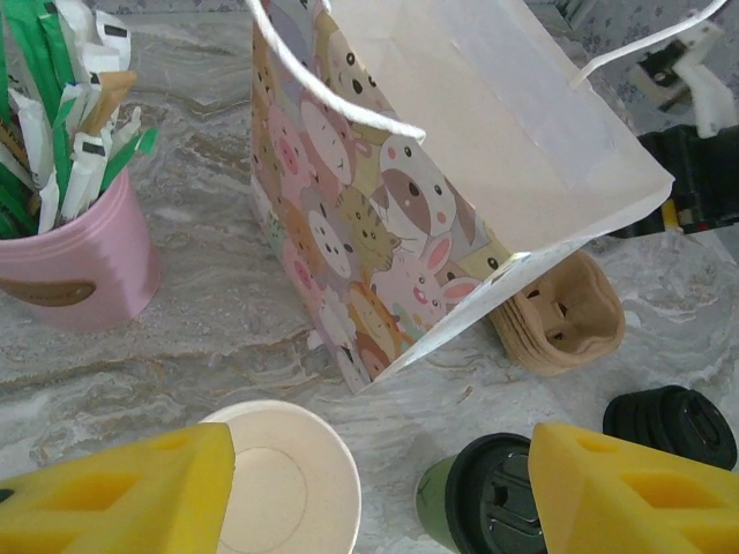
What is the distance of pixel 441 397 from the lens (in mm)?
422

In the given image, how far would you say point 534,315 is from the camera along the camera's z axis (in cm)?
38.6

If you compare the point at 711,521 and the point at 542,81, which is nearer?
the point at 711,521

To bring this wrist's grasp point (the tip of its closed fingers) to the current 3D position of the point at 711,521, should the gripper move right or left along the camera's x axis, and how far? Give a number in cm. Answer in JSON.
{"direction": "right", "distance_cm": 4.2}

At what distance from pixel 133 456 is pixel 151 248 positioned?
32.7cm

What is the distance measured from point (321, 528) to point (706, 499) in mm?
216

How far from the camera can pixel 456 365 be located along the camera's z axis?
440mm

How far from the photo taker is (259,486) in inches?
11.20

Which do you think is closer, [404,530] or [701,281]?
[404,530]

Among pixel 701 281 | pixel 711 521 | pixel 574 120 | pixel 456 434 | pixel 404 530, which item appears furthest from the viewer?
pixel 701 281

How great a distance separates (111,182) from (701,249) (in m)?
0.69

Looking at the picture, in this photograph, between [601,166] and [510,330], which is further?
[510,330]

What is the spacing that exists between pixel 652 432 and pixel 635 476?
0.41 m

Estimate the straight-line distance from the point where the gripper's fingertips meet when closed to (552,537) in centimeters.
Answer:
3.6

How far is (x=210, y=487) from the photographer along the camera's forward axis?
0.08m

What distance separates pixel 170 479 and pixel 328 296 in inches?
11.03

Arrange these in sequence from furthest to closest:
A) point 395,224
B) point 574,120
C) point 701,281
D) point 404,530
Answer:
point 701,281 → point 404,530 → point 574,120 → point 395,224

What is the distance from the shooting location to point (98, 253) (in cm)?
27.8

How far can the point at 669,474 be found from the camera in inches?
2.75

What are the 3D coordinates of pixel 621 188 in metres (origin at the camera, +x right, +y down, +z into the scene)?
(0.126, -0.045, 0.230)

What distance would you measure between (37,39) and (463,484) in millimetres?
336

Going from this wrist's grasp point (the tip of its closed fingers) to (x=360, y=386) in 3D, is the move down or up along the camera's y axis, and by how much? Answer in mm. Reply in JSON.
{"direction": "down", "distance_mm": 54}

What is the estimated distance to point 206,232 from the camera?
0.43 meters

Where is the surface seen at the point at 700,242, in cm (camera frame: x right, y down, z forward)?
(44.2, -4.7, 60.9)

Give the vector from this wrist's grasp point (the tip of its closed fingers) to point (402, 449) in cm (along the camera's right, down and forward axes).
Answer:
(2.2, 11.4, 30.0)

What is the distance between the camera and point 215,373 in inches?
14.89

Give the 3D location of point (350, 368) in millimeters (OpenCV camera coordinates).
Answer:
(-21, 76, 380)
